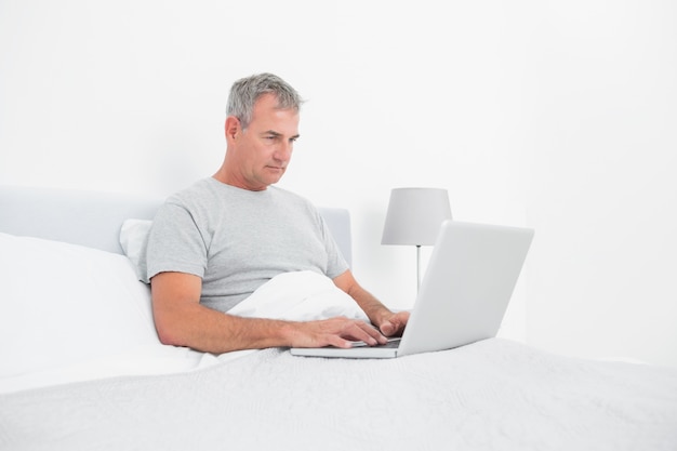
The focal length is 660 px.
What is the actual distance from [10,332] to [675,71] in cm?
350

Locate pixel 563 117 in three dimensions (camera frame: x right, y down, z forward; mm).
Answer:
(1278, -613, 3752)

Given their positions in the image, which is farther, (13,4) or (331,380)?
(13,4)

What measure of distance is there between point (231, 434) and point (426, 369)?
364 millimetres

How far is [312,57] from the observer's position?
2.75 metres

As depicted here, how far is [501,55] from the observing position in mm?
3721

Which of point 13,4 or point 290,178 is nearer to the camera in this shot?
point 13,4

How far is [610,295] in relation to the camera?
3594 millimetres

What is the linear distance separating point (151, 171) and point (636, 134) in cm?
267

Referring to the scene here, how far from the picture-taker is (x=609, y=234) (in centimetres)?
360

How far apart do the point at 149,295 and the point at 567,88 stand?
2917mm

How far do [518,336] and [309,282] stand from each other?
2436 mm

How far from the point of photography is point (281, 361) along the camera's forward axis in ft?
4.01

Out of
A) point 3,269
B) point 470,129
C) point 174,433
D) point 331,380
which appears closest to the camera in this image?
point 174,433

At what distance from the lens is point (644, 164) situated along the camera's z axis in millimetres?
3564

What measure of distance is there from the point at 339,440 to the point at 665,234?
3.21 meters

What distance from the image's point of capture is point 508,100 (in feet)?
12.2

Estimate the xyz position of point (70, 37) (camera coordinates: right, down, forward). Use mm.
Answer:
(-792, -557, 1958)

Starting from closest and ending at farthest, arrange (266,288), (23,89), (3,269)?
(3,269), (266,288), (23,89)

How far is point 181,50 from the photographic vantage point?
7.35 feet

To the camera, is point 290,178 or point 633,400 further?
point 290,178

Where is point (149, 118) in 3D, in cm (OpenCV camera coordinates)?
(-61, -35, 213)

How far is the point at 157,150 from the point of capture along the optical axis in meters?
2.15
